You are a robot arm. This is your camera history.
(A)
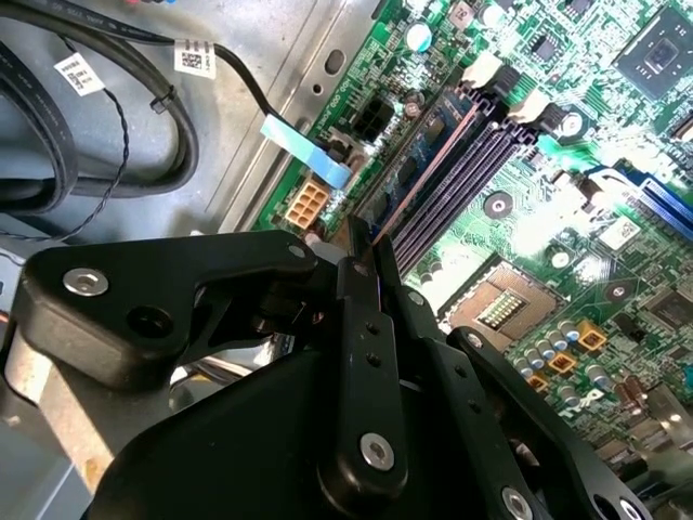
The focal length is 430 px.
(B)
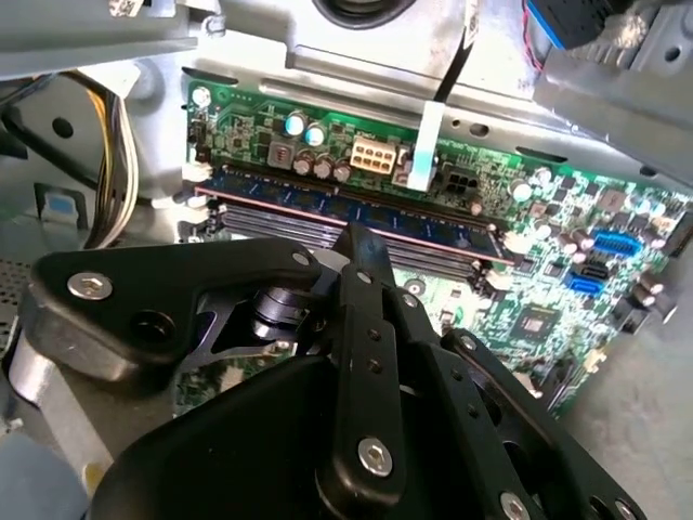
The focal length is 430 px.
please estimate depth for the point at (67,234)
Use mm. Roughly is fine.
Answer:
226
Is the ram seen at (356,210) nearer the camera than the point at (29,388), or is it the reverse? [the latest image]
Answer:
point at (29,388)
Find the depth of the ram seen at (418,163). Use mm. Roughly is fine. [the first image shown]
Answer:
163
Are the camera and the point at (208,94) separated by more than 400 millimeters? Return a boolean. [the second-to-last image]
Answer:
False
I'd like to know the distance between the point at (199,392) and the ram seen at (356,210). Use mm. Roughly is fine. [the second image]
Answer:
173
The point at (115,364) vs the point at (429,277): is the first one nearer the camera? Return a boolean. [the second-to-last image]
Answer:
True
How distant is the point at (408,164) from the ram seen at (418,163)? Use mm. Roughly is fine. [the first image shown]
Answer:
4
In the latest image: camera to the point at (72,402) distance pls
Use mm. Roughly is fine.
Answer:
63
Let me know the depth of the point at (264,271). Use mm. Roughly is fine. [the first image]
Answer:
98
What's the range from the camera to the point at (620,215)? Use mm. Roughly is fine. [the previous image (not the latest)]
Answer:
175
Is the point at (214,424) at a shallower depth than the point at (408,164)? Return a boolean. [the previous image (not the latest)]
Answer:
True
